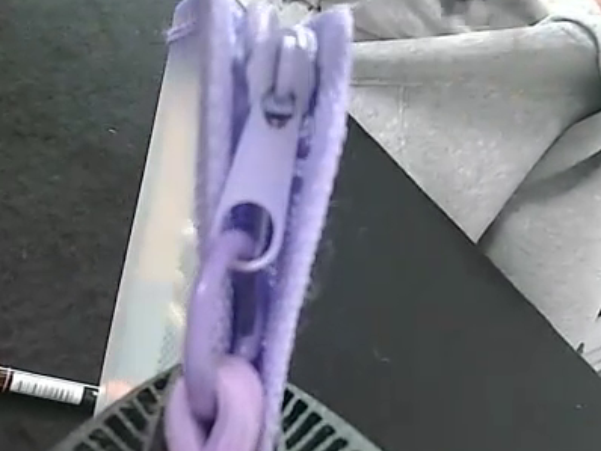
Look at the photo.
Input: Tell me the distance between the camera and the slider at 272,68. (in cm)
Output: about 10.7 cm
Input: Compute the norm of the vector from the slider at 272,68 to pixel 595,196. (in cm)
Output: about 50.3 cm
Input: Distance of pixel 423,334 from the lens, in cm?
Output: about 42.7 cm
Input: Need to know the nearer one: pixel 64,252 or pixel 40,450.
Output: pixel 40,450
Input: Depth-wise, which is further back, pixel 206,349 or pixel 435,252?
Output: pixel 435,252
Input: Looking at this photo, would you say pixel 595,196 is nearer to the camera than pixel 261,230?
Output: no
